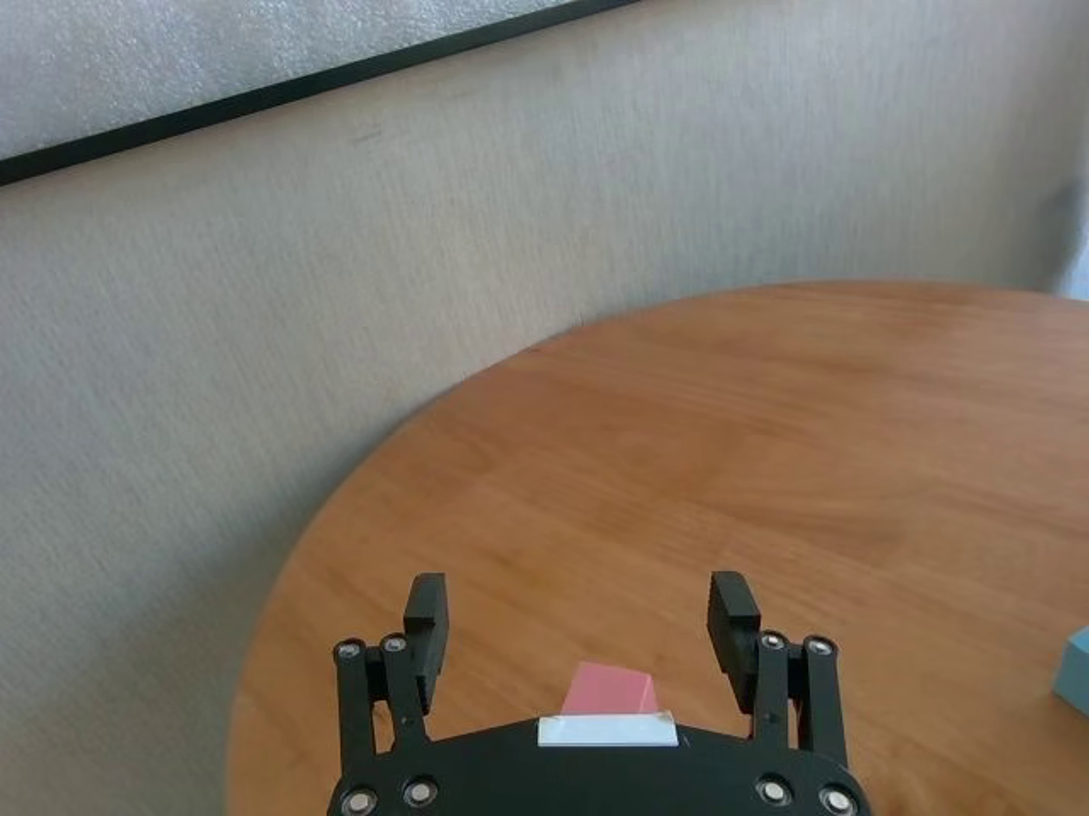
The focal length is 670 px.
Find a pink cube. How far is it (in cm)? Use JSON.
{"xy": [613, 694], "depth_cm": 25.5}
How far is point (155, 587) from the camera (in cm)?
48.7
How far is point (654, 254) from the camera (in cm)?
63.4
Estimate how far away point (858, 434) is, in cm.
39.6
